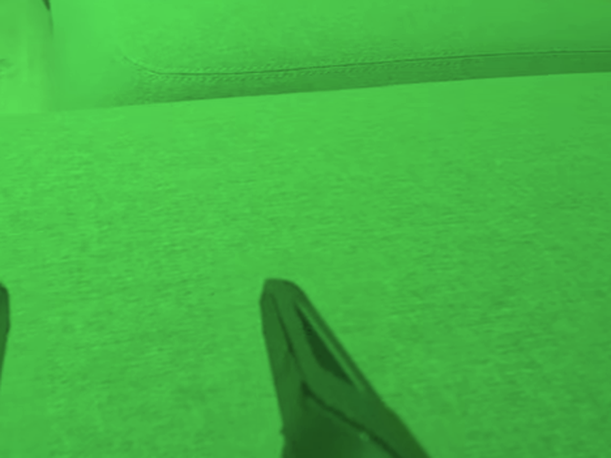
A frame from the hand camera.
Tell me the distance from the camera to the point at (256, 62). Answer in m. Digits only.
0.540
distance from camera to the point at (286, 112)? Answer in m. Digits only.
0.336
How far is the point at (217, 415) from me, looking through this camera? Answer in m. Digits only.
0.159
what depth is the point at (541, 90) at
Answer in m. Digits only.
0.400
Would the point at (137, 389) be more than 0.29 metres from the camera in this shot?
No.
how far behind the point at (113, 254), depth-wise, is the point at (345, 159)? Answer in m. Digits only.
0.079
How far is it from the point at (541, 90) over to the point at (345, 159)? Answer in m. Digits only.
0.165
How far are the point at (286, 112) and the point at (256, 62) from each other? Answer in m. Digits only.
0.220
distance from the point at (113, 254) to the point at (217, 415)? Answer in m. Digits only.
0.074
